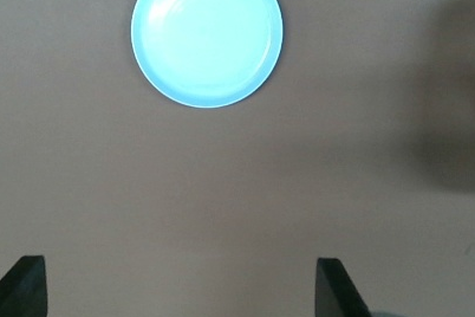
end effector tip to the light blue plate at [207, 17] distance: 43.8cm.
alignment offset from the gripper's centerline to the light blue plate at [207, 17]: Right 0.7cm and up 14.1cm.
